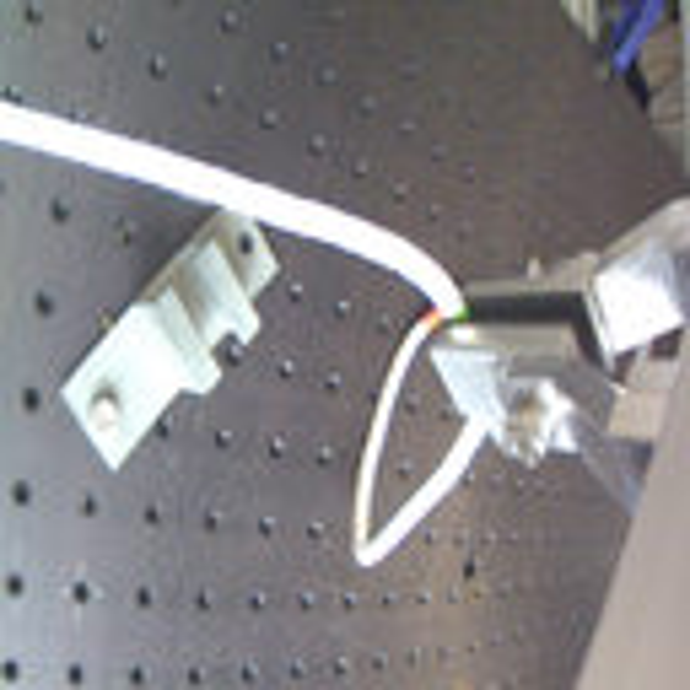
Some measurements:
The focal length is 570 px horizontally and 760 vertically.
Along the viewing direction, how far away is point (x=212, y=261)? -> roughly 185 millimetres
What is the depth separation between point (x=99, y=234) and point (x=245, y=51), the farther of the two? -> roughly 32 millimetres
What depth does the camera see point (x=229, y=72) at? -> roughly 216 millimetres
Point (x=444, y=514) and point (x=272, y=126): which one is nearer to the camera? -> point (x=272, y=126)
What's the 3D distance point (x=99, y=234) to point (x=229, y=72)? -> roughly 72 millimetres
